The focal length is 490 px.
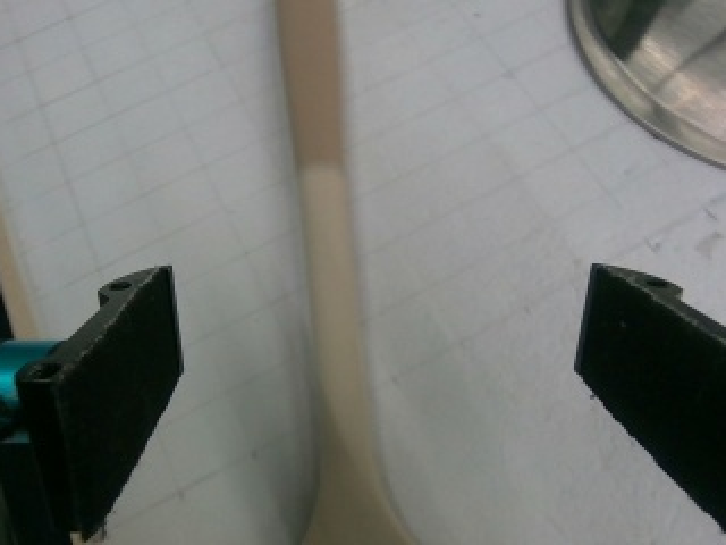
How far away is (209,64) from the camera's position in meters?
0.191

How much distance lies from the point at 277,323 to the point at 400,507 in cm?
6.5

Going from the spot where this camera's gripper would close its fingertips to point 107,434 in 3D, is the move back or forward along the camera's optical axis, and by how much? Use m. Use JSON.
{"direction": "back", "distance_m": 0.044}

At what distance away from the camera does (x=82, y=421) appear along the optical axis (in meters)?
0.063

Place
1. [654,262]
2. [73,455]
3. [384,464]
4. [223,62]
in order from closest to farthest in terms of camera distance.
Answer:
[73,455] → [384,464] → [654,262] → [223,62]

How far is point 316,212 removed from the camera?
170mm

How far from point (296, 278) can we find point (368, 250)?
2.6 centimetres

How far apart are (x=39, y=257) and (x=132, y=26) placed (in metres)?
0.105

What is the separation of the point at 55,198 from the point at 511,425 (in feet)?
0.569

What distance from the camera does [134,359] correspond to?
0.256ft

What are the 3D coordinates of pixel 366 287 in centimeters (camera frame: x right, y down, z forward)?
(0.1, 0.5, 16.1)

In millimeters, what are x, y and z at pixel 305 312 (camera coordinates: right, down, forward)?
(-19, 13, 159)

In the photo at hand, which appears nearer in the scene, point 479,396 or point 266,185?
point 479,396

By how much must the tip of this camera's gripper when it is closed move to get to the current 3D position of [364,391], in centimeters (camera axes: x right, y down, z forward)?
(0.0, 3.0, 3.7)

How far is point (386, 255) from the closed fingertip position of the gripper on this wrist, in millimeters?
54

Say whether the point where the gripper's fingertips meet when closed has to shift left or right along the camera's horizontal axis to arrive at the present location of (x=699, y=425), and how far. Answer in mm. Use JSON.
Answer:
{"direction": "right", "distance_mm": 45}

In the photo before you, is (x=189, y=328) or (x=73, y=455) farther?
(x=189, y=328)

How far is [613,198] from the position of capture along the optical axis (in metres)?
0.172

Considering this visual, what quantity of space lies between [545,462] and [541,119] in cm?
11.6

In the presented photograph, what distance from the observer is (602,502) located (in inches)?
5.54

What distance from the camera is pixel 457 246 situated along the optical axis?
6.53 inches

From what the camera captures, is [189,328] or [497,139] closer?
[189,328]

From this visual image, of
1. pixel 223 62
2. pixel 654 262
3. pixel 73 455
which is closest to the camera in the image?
pixel 73 455

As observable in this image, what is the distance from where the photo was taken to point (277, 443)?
0.145 m

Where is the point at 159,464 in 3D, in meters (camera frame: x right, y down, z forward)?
(-0.061, 0.057, 0.143)

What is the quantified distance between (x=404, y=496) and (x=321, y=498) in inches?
0.94

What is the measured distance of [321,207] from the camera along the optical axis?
0.171 metres
